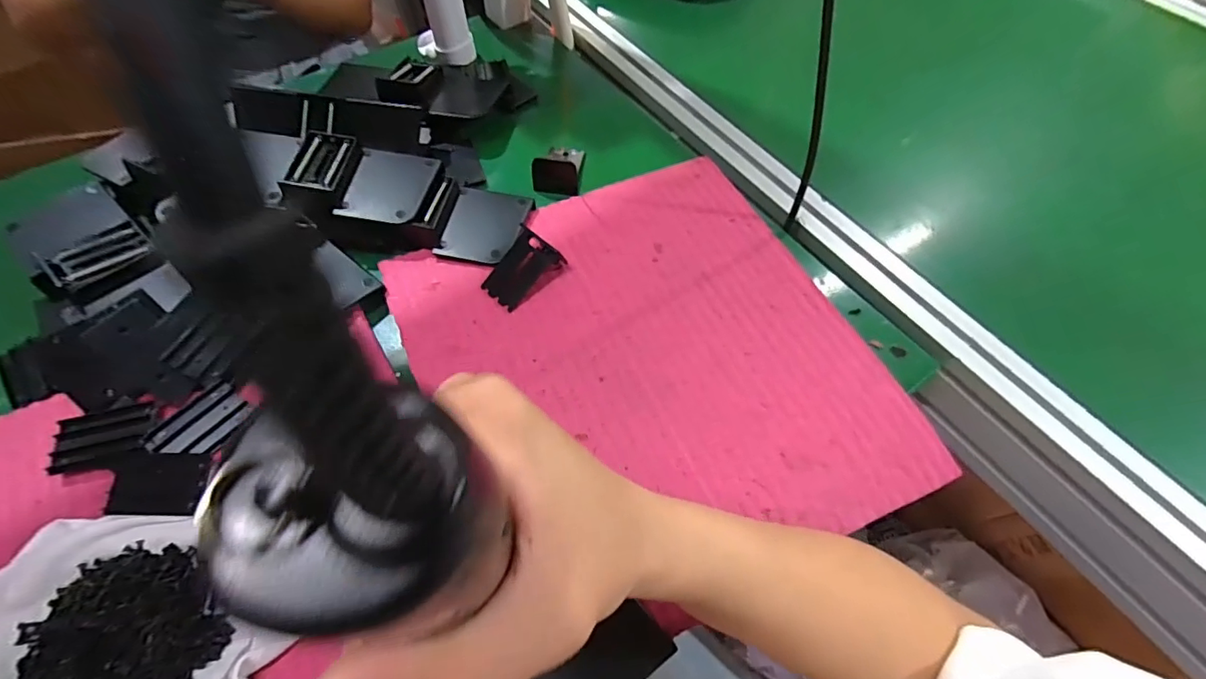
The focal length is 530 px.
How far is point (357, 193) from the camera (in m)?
0.39
